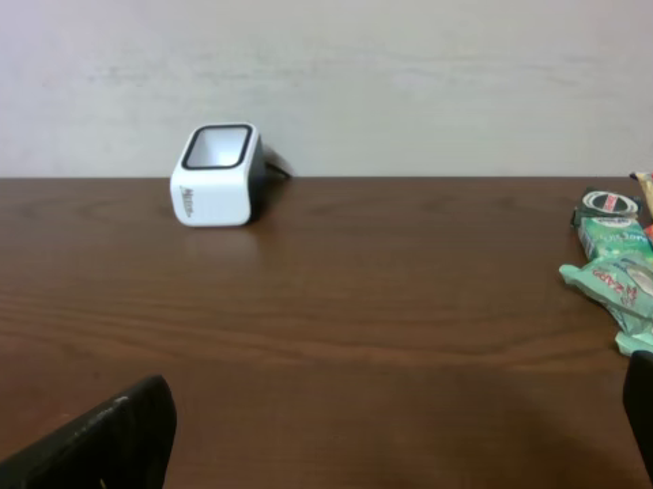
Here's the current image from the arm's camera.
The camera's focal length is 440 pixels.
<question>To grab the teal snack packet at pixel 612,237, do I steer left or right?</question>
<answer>Right</answer>
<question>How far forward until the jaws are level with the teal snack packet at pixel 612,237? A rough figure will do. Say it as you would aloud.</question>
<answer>Twelve inches</answer>
